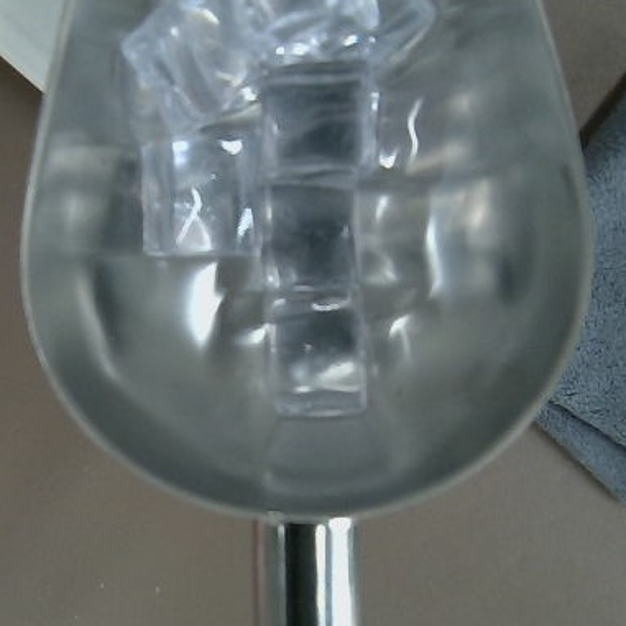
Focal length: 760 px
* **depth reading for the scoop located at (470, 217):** 5 inches.
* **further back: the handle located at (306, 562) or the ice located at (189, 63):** The ice.
